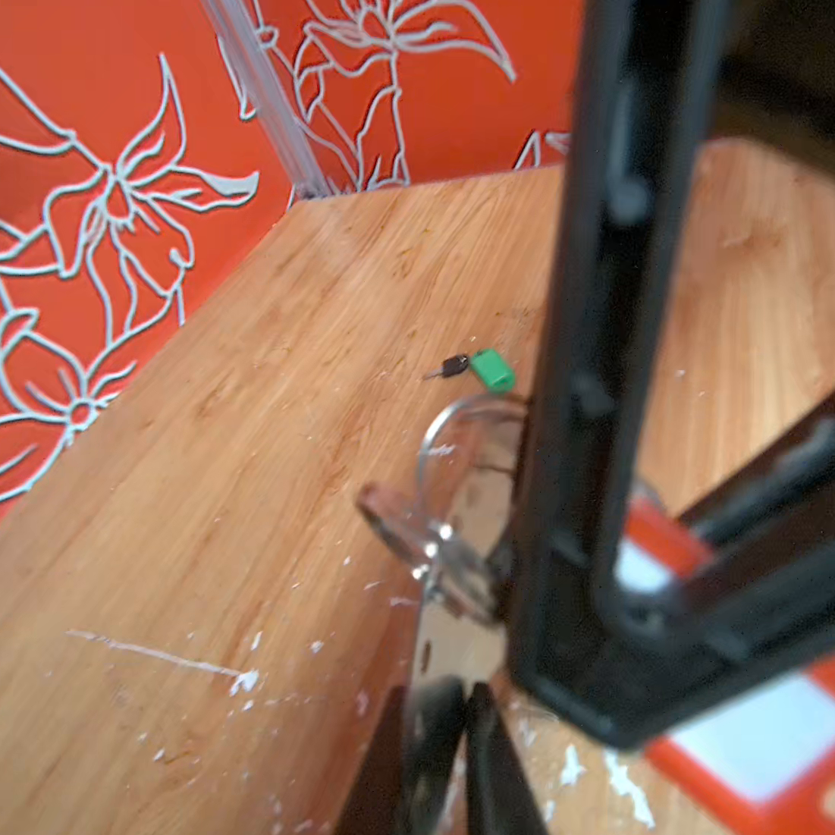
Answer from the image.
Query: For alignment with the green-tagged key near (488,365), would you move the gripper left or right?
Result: right
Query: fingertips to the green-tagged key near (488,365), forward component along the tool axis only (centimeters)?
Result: 30.9 cm
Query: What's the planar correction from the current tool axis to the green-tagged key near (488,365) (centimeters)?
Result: 4.2 cm to the right, 5.5 cm down
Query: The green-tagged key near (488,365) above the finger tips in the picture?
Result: yes
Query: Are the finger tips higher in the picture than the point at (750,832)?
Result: yes
